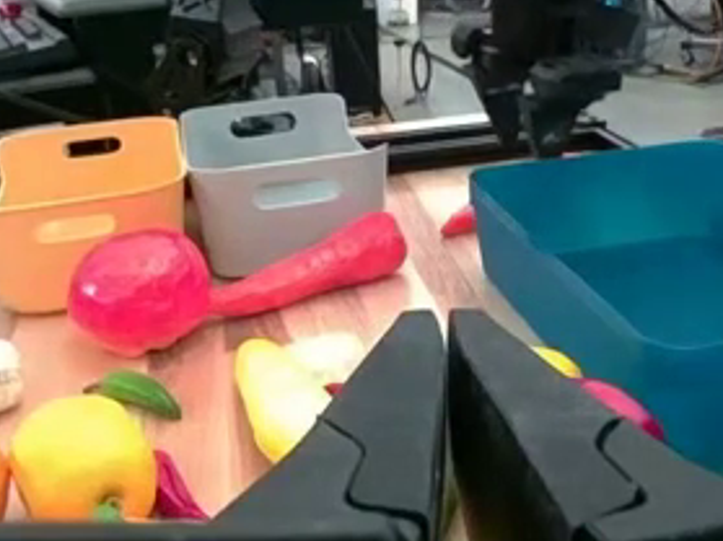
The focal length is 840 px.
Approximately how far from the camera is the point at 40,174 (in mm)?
704

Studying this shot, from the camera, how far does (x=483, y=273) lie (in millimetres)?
567

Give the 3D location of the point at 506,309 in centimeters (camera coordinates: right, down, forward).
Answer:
(8.8, 2.3, 51.7)

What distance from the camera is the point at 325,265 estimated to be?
53.8 centimetres

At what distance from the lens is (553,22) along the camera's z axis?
23.05 inches

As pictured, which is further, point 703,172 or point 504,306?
point 703,172

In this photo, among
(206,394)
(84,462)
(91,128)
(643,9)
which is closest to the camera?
(84,462)

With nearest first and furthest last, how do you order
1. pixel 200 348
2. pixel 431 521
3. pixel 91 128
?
pixel 431 521
pixel 200 348
pixel 91 128

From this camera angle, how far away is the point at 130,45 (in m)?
1.033

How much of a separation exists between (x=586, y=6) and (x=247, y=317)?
31.6 centimetres

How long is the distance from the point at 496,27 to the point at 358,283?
0.218m

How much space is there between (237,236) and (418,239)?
0.149 metres

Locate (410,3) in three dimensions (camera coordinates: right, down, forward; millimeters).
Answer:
(322, -1750, 5438)

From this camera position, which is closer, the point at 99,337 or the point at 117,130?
the point at 99,337

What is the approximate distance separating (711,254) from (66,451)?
0.435 meters

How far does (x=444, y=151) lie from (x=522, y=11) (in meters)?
0.219

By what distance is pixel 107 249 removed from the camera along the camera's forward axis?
1.612 ft

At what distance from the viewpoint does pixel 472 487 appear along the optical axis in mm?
91

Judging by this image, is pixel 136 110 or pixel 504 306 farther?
pixel 136 110

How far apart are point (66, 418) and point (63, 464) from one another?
27mm

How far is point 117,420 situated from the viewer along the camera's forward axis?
1.159ft

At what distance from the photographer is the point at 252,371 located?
42.4 centimetres

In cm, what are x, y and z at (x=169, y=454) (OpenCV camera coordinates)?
(-9.0, 8.6, 40.5)
